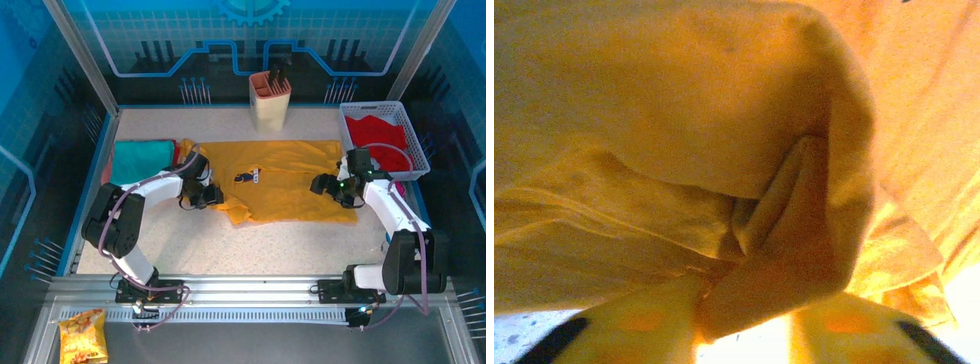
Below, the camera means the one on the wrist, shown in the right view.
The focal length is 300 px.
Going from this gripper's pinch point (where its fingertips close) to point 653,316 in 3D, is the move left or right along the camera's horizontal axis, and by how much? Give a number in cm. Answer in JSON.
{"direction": "left", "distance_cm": 2.0}

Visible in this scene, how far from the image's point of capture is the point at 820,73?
0.087 metres

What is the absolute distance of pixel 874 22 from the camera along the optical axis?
10.3 cm

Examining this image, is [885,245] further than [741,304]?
Yes

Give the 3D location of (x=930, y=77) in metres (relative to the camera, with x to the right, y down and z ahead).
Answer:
(0.083, -0.045, 0.126)

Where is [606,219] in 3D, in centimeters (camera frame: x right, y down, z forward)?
(-3.7, 1.1, 8.5)

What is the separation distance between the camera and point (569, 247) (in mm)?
83

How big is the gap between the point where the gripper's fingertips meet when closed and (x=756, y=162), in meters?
0.041

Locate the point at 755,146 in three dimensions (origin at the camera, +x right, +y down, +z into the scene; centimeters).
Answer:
(0.6, -1.1, 9.2)

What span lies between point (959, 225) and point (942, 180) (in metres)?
0.047

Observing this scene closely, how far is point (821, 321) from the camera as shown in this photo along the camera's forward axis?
0.066 meters

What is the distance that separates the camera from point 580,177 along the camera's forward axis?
79mm

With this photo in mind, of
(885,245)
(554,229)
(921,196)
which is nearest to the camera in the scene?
(554,229)

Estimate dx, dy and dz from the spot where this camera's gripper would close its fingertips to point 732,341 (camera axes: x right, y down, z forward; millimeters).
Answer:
(-3, 36, 36)

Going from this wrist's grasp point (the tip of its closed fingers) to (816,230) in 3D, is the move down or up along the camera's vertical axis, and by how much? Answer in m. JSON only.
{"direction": "up", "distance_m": 0.021}

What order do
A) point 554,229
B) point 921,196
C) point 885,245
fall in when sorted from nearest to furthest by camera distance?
point 554,229, point 885,245, point 921,196

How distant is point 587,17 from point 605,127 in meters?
0.026

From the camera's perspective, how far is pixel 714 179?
0.091 metres

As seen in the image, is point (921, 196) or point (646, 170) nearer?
point (646, 170)

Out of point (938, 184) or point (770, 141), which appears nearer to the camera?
point (770, 141)

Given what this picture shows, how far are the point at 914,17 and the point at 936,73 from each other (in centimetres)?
3.0

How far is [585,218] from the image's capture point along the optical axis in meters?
0.082

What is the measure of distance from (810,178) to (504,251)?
8.5cm

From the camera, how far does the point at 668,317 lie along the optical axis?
0.065 m

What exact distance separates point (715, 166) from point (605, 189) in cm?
3.2

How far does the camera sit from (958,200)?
0.174 meters

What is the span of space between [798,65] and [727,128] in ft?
0.092
